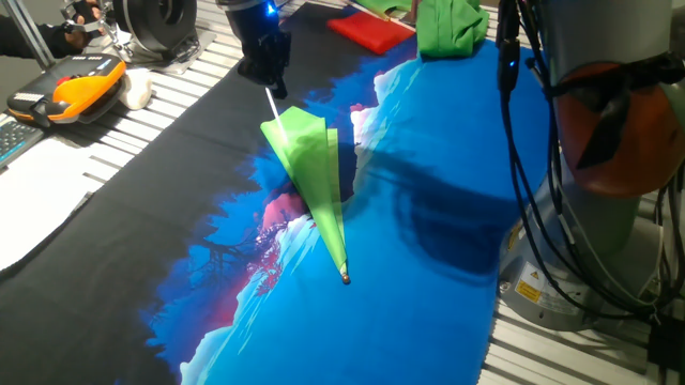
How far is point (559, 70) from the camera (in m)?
0.50
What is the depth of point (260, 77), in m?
0.76
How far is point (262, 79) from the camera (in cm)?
76.8
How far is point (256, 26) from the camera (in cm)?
71.1
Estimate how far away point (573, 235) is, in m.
0.65
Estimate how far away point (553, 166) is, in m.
0.70
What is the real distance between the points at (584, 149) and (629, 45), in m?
0.10
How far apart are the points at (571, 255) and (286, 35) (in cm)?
54.1
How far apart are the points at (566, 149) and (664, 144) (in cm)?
8.6
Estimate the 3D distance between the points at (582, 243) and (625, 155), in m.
0.20
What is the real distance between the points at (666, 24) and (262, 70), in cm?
54.2
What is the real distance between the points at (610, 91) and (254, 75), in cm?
48.7
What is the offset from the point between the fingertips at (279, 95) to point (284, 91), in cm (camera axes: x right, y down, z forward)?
0.8, -0.6, -0.5
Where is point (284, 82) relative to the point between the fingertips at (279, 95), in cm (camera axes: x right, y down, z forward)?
0.9, -1.8, -1.6
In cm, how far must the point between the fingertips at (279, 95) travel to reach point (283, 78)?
3.3
